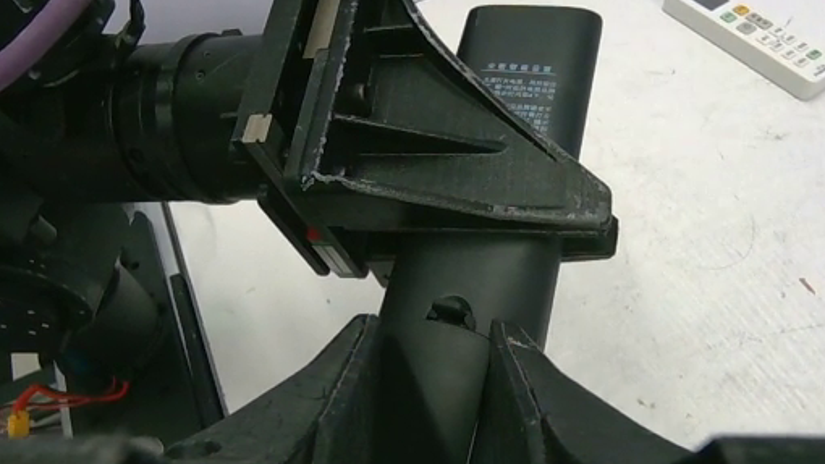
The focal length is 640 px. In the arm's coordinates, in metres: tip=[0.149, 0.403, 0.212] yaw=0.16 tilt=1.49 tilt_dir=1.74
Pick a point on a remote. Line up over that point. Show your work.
Remote: pixel (770, 49)
Spot straight below the gripper: (435, 345)
Offset right in the picture ≈ 0.233 m
Offset up in the picture ≈ 0.332 m
Picture right, in the arm's axes = (cos(yaw), sin(yaw)) = (cos(0.16), sin(0.16)) = (0.987, 0.159)
Picture up, in the arm's axes = (-sin(yaw), cos(yaw)) = (-0.159, 0.987)
Move = offset right × picture right + offset up × picture up = 0.233 × (0.987, 0.159) + 0.332 × (-0.159, 0.987) = (0.177, 0.365) m
Target = tip + move = (0.149, 0.403) + (0.177, 0.365) = (0.326, 0.768) m
Distance to move = √(0.177² + 0.365²) = 0.406 m
Lined up already (within 0.02 m)? 0.406 ≥ 0.02, so no
